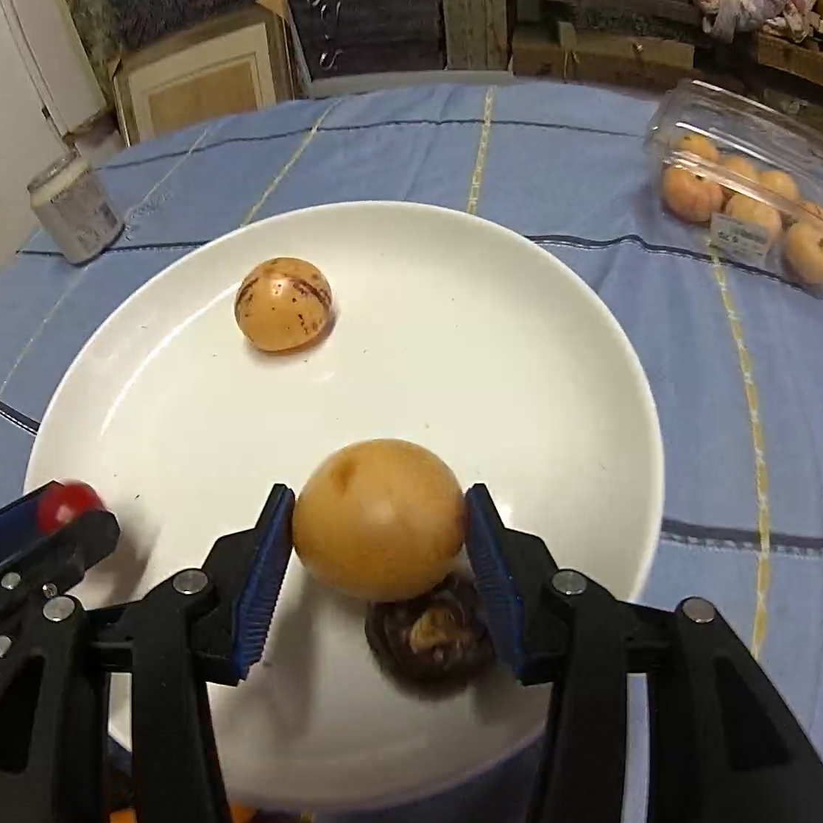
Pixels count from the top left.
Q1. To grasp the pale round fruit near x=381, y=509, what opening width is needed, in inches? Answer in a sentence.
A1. The real width of the pale round fruit near x=381, y=509 is roughly 1.6 inches.

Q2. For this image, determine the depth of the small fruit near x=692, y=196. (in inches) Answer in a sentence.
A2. From the lens, the small fruit near x=692, y=196 is about 8.3 inches away.

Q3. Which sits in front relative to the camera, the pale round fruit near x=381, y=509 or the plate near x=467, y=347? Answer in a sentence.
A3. Of the two, the pale round fruit near x=381, y=509 and the plate near x=467, y=347, the one nearest the camera is the pale round fruit.

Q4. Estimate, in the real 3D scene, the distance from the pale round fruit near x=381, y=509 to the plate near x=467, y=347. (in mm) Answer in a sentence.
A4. A string stretched from the pale round fruit near x=381, y=509 to the plate near x=467, y=347 would measure 110 millimetres.

